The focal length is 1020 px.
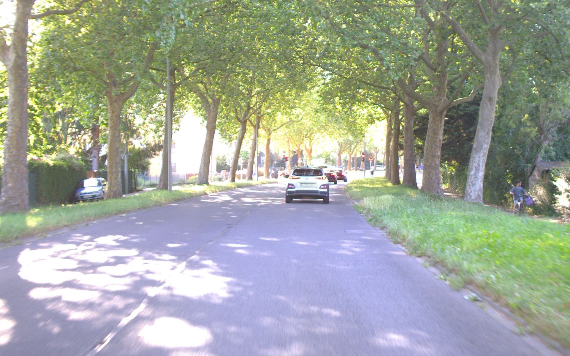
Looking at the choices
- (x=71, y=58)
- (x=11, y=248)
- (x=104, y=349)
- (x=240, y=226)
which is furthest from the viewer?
(x=71, y=58)

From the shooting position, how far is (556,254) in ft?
47.9

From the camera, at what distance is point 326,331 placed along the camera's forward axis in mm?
9269

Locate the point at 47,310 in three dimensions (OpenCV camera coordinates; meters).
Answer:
(-2.47, 1.42, 10.62)

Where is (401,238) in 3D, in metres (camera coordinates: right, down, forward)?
(2.55, 1.38, 21.93)

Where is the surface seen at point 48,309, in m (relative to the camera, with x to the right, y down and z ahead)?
(-2.43, 1.39, 10.56)

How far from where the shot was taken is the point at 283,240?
21.0m

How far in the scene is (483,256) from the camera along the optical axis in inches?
597

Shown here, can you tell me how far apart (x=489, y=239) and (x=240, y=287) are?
244 inches

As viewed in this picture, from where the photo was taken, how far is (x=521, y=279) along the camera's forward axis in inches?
483

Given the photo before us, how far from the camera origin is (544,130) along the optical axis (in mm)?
52429

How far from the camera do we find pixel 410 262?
16325 millimetres

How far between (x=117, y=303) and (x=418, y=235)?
999cm

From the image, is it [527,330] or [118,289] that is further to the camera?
[118,289]

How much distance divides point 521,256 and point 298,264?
138 inches

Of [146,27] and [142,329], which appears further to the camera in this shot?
[146,27]

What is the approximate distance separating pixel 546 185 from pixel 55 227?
29.6 metres

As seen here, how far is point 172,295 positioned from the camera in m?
11.9

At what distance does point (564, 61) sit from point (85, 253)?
2869cm

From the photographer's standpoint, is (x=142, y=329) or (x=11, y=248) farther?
(x=11, y=248)

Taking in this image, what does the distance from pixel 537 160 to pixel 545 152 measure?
119 cm

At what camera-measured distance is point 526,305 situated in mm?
10437

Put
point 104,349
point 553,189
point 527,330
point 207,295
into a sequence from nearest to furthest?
point 104,349 < point 527,330 < point 207,295 < point 553,189
